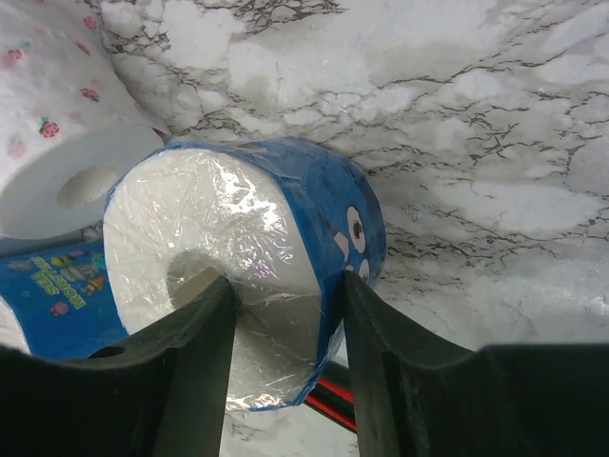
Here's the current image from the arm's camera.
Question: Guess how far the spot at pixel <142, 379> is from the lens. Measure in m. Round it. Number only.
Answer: 0.06

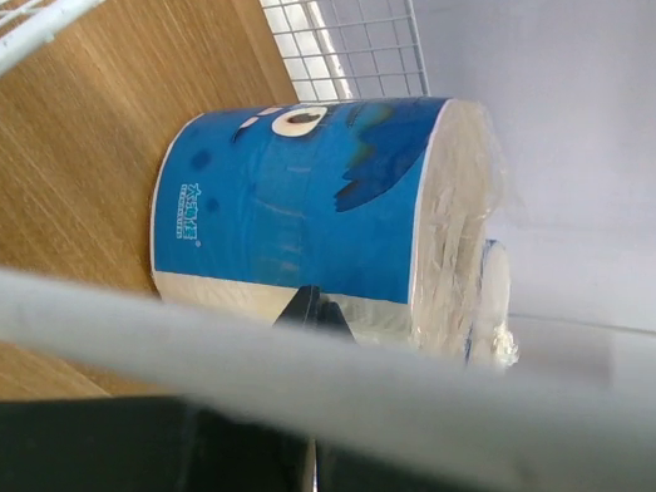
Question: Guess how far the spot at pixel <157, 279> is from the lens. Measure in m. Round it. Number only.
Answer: 0.19

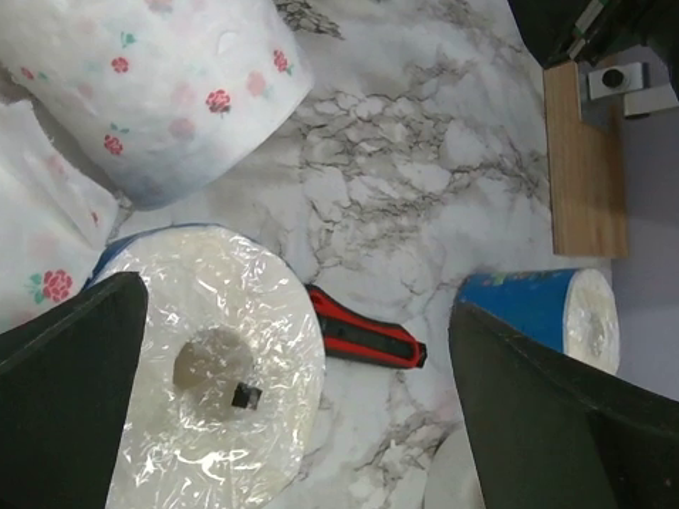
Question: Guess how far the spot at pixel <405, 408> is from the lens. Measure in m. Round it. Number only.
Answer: 0.44

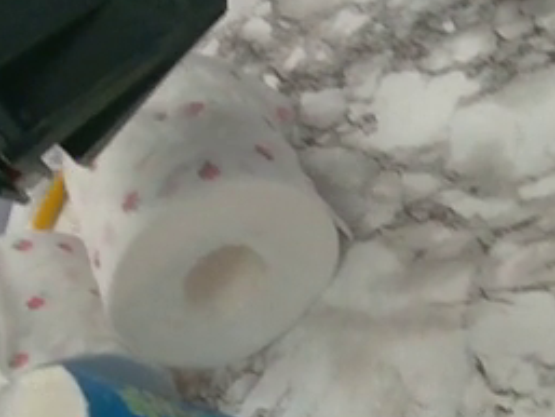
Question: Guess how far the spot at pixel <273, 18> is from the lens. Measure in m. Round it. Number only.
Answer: 0.53

